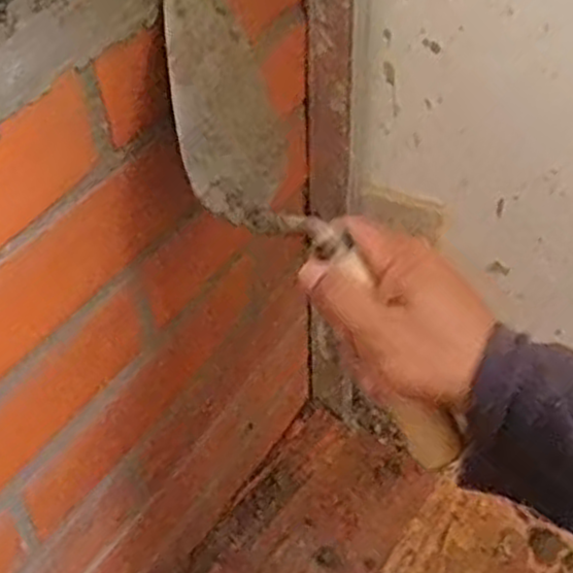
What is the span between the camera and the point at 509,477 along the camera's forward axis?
1.432 feet

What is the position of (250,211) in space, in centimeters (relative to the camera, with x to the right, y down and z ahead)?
(-1.9, -4.1, 44.8)

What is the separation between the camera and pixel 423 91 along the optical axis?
552mm

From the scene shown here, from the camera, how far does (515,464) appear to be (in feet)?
1.390

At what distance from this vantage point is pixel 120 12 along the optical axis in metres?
0.389

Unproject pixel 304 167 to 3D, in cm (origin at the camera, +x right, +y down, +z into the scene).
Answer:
(1.3, -8.7, 60.3)

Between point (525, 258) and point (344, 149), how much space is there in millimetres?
149

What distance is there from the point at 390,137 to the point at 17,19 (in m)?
0.293

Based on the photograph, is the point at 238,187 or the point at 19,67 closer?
the point at 19,67

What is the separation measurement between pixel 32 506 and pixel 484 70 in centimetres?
37.9

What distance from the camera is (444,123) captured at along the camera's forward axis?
56.0 cm

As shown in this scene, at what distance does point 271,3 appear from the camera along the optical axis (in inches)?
20.81

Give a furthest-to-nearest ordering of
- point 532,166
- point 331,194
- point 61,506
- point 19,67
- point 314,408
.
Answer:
point 314,408 → point 331,194 → point 532,166 → point 61,506 → point 19,67

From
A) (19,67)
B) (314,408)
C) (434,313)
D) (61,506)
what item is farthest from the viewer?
(314,408)

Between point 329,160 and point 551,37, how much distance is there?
0.574 ft

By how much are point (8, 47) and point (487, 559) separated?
1.842 ft

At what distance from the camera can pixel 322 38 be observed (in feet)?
1.751

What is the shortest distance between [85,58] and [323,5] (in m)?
0.194

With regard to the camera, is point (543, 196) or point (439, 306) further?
point (543, 196)

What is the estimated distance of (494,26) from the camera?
493 mm

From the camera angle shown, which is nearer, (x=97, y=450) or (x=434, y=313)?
(x=434, y=313)

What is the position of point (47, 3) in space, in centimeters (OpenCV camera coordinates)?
(-10.9, -12.9, 37.4)

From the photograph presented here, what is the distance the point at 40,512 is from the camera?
0.482m
